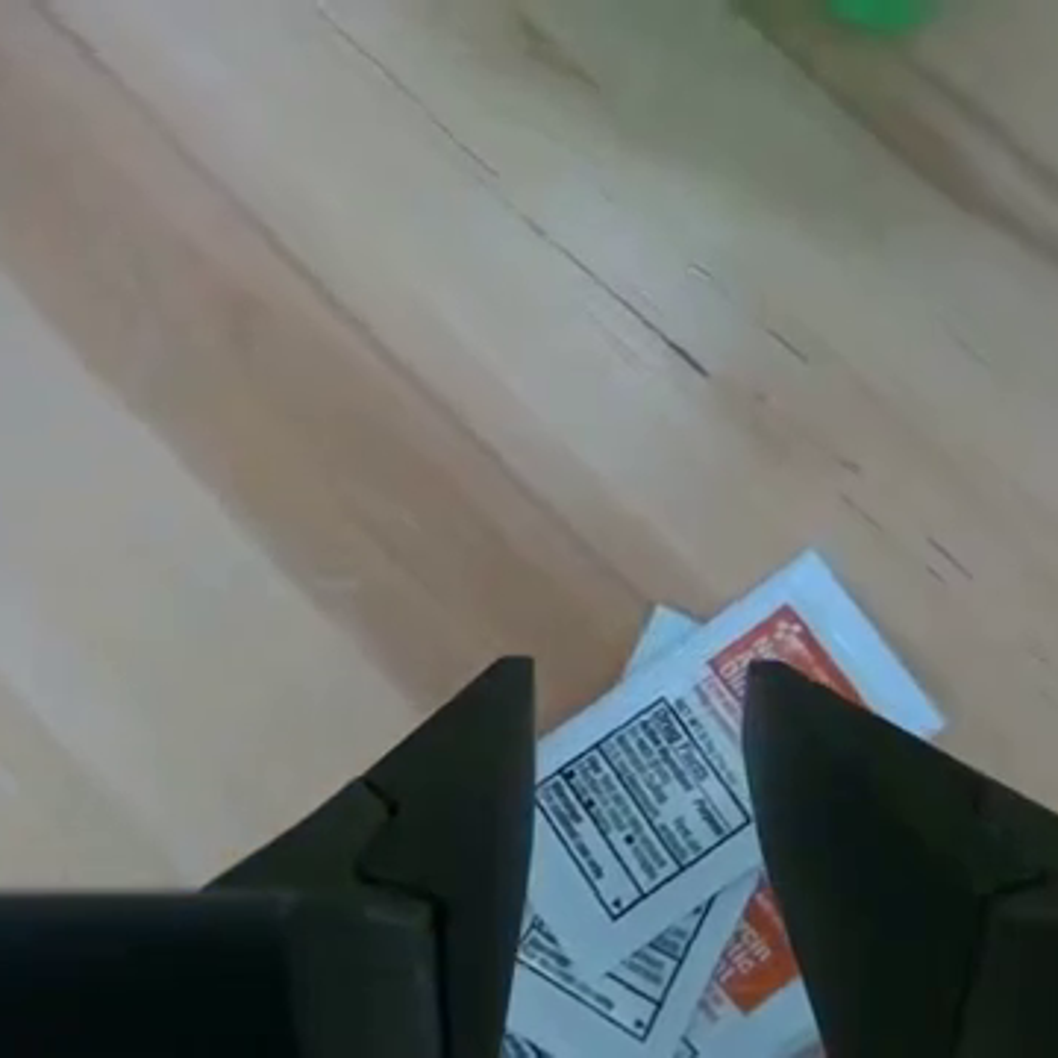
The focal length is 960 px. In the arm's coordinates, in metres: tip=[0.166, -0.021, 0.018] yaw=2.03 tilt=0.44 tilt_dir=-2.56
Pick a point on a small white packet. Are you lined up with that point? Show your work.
Small white packet: pixel (645, 803)
Going straight down, the gripper lands at: (635, 669)
Error right in the image: about 0.002 m
Error up in the image: about -0.019 m
Image right, in the arm's axes = (cos(yaw), sin(yaw)) = (cos(2.03), sin(2.03)) = (-0.443, 0.896)
Image up, in the arm's axes = (-sin(yaw), cos(yaw)) = (-0.896, -0.443)
Move = error right * image right + error up * image up = 0.002 * (-0.443, 0.896) + (-0.019) * (-0.896, -0.443) = (0.016, 0.010) m
New position = tip + move = (0.166, -0.021) + (0.016, 0.010) = (0.182, -0.011) m
Length of the move = sqrt(0.016^2 + 0.010^2) = 0.019 m
Lined up (within 0.02 m)? 0.019 < 0.02, so yes
